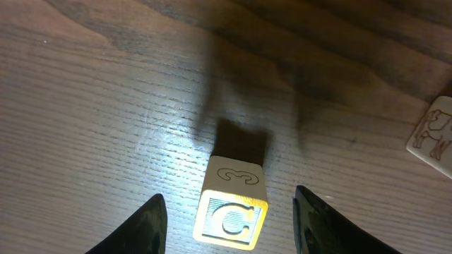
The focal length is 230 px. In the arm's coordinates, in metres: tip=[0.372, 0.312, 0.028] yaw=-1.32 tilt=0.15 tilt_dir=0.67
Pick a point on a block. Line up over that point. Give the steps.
Block: at (233, 207)
Going straight down, the gripper lands at: (224, 203)
Gap right in the image ≈ 0.004 m
Gap up in the image ≈ -0.002 m
Image right, in the arm's axes = (cos(yaw), sin(yaw)) = (cos(-1.32), sin(-1.32)) = (0.248, -0.969)
Image up, in the arm's axes = (-sin(yaw), cos(yaw)) = (0.969, 0.248)
Move = gap right × image right + gap up × image up = 0.004 × (0.248, -0.969) + (-0.002) × (0.969, 0.248) = (-0.001, -0.004) m
Target = tip + move = (0.372, 0.312) + (-0.001, -0.004) = (0.371, 0.308) m
Length of the move = √((-0.001)² + (-0.004)²) = 0.004 m
Lined up before moving (within 0.02 m)? 0.004 < 0.02, so yes
